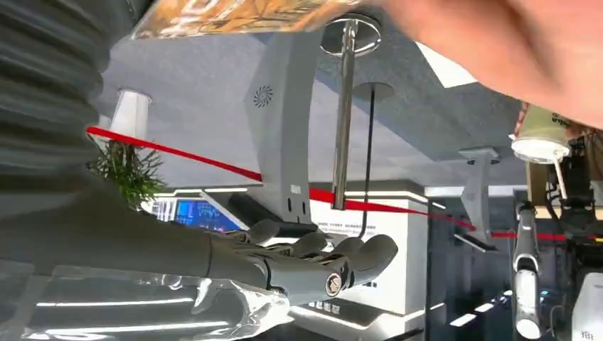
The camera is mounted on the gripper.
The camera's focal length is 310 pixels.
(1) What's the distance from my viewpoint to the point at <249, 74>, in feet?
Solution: 6.9 ft
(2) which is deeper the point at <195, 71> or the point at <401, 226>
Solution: The point at <401, 226>
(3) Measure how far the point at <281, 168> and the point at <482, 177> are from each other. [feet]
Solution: 9.7 ft
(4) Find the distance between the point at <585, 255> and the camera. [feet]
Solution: 4.6 ft
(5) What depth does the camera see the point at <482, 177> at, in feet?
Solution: 10.7 ft
